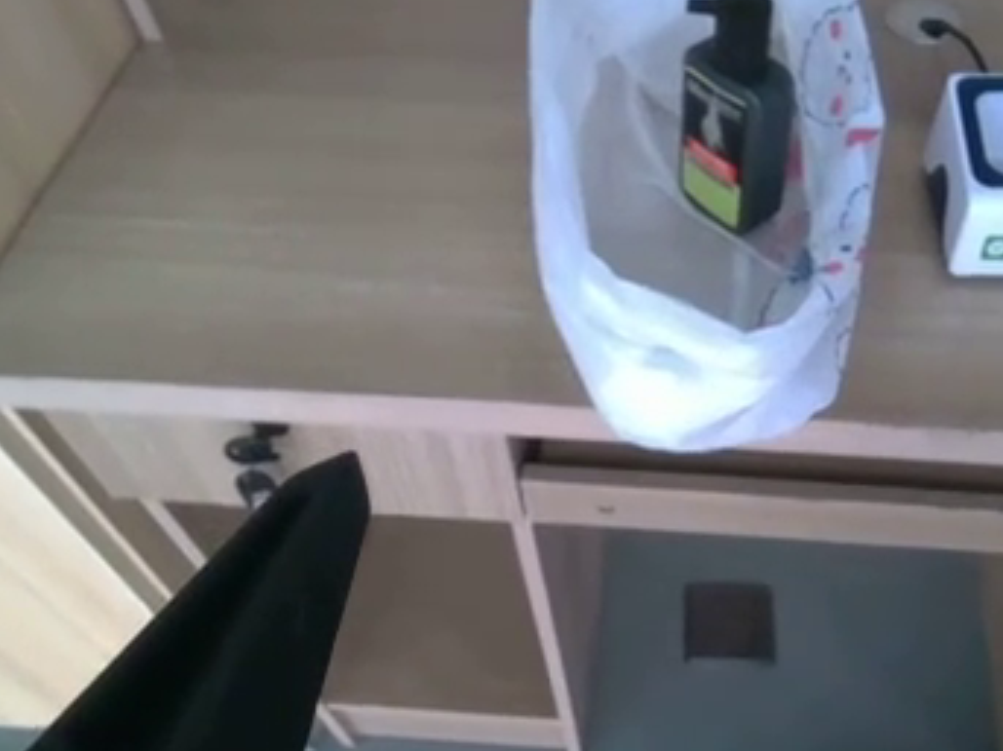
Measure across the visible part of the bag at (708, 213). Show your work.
Actual span ≈ 16.8 cm
Opposite edges: (536, 213), (869, 213)
Span in the image = 869 - 536 = 333 px
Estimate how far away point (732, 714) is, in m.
1.138
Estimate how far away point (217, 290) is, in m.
0.549
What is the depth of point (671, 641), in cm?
119.0
